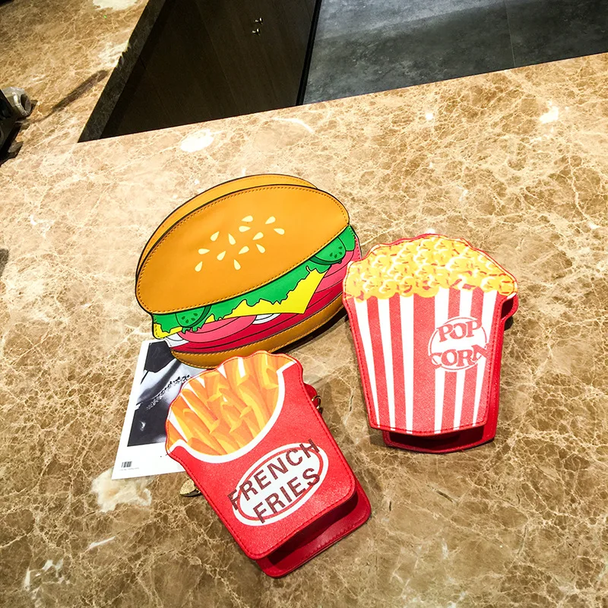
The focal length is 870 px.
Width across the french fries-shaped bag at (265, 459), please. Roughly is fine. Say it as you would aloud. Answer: Twelve centimetres.
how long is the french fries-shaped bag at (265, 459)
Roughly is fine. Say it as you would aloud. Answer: Nineteen centimetres.
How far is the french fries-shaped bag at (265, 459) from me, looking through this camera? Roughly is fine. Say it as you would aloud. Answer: Seventy-six centimetres.
